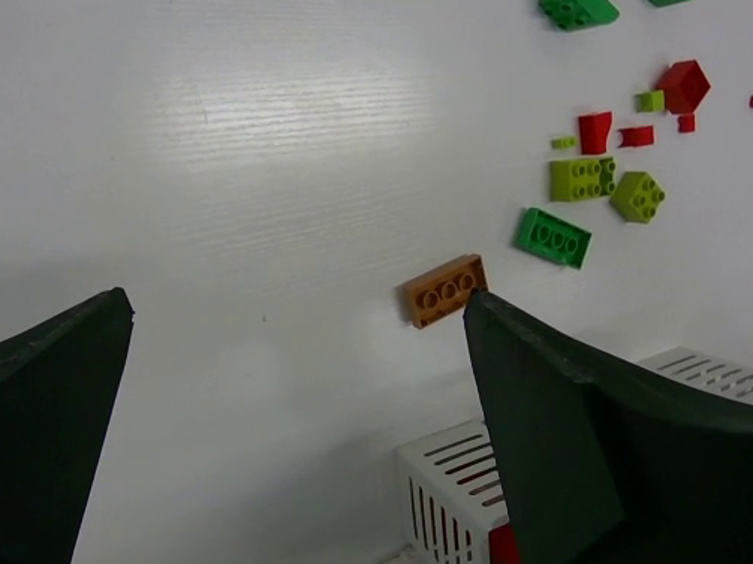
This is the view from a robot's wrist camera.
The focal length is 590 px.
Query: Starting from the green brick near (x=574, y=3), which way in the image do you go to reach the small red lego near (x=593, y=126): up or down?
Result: down
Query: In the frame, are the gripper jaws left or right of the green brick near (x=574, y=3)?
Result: left
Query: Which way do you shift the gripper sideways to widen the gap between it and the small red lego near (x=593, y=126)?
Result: left
